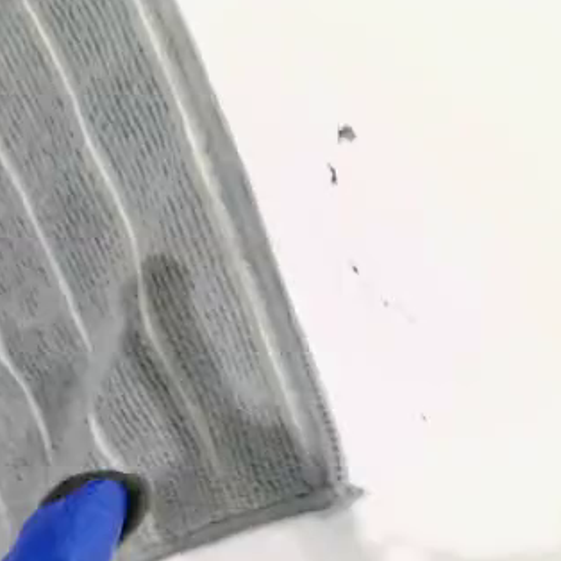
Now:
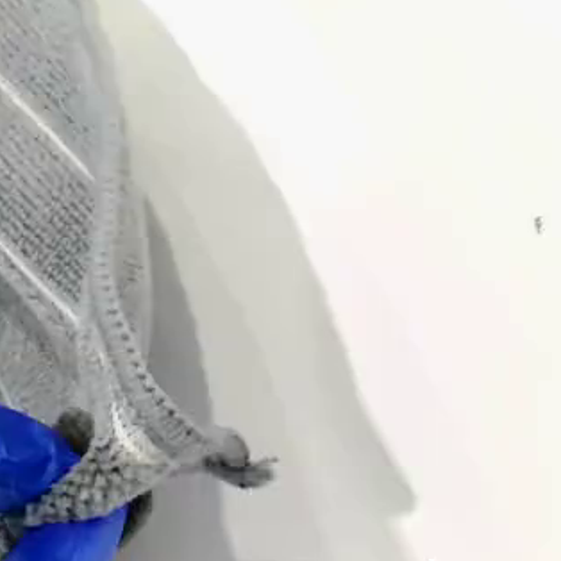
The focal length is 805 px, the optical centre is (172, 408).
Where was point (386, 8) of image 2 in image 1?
out of view
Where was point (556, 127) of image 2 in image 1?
out of view
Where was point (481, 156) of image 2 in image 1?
out of view
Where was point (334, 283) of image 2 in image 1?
out of view
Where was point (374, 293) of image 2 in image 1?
out of view
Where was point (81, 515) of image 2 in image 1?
moved
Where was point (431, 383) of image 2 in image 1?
out of view
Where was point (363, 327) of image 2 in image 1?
out of view
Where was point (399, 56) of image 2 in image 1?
out of view
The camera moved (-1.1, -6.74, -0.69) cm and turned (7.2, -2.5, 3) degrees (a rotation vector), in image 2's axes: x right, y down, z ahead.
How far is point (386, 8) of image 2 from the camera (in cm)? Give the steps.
Same point in image 1: out of view, so can't triangulate
Depth by eye ~ 15.7 cm
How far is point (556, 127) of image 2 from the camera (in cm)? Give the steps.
Same point in image 1: out of view, so can't triangulate
Depth by eye ~ 14.5 cm
